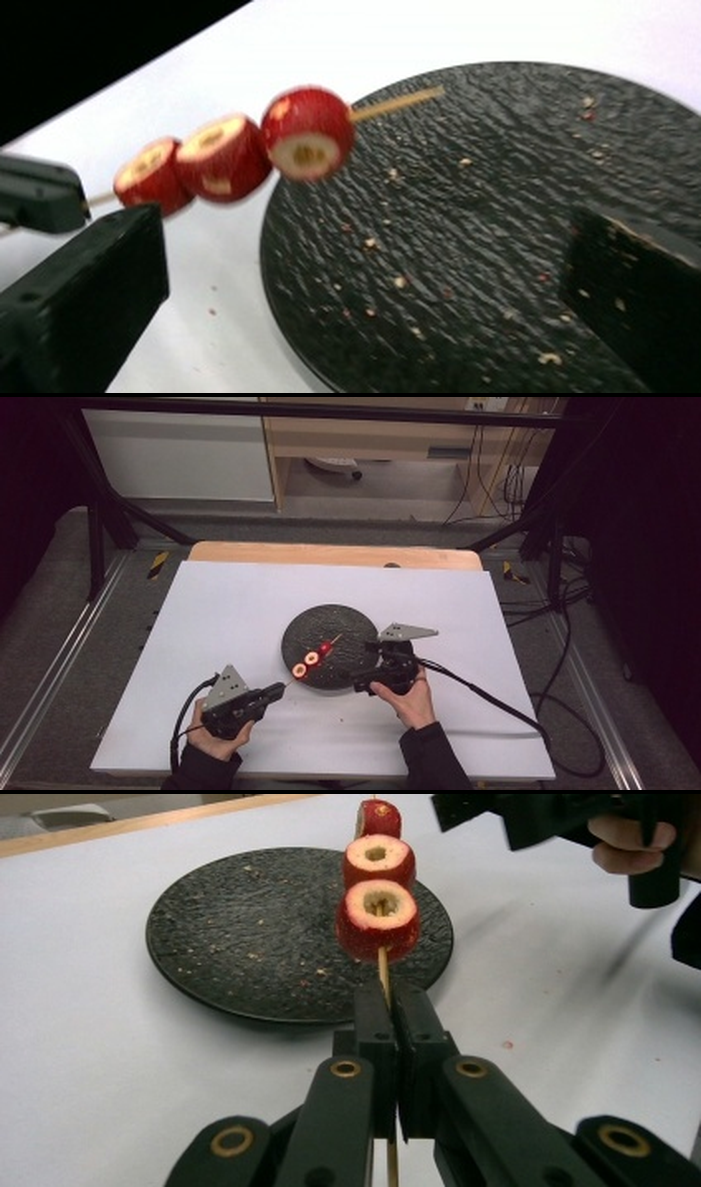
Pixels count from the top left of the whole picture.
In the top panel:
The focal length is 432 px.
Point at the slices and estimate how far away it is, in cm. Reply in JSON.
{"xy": [302, 131], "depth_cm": 13.4}
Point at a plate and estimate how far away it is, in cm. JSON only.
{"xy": [519, 206], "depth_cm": 20.0}
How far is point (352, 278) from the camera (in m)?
0.200
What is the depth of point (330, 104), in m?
0.136
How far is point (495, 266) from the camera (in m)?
0.184
